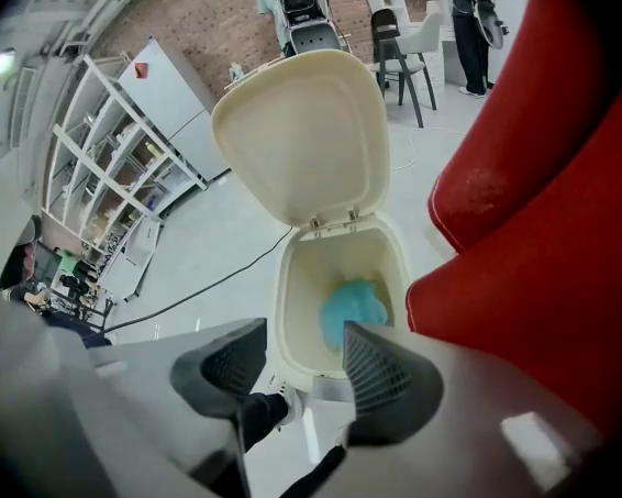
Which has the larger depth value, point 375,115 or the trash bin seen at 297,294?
the trash bin seen at 297,294

